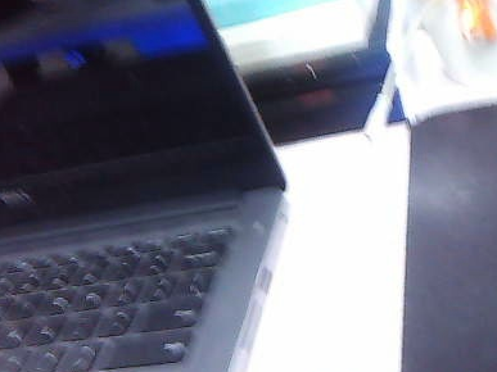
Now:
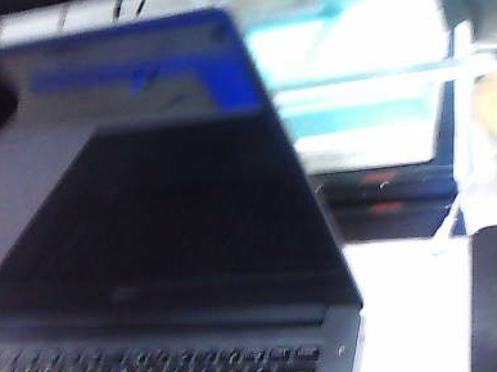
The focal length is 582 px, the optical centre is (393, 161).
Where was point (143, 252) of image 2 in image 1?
[21, 126]
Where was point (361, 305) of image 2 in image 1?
[283, 187]
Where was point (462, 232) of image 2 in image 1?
[399, 118]
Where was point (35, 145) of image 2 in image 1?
out of view
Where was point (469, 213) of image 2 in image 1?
[407, 99]
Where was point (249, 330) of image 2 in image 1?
[153, 224]
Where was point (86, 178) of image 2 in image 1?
out of view
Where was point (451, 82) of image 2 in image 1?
out of view
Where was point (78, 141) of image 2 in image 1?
out of view
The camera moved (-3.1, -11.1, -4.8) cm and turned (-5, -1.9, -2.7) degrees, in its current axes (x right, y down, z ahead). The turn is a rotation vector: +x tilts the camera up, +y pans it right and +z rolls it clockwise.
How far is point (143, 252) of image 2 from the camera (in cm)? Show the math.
Match in image 1: (21, 126)
Lens distortion: small
With the camera's turn undone = (21, 126) rotated by (5, 1.9, 2.7) degrees = (47, 59)
Parallax in y = 59 - 252 = -193 px
Pixels from centre = 59 - 161 = -102 px
Depth = (focal length × move down - pixels from centre × move ahead) / parallax = (582 × (-11.1) - (-102) × (-4.8)) / (-193) = (-6460.2 - 489.6) / (-193) = -6949.8 / (-193) = 36.0 cm
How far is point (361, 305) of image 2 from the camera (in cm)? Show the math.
Match in image 1: (283, 187)
Lens distortion: small
With the camera's turn undone = (283, 187) rotated by (5, 1.9, 2.7) degrees = (303, 131)
Parallax in y = 131 - 305 = -174 px
Pixels from centre = 131 - 161 = -30 px
Depth = (focal length × move down - pixels from centre × move ahead) / parallax = (582 × (-11.1) - (-30) × (-4.8)) / (-174) = (-6460.2 - 144) / (-174) = -6604.2 / (-174) = 38.0 cm
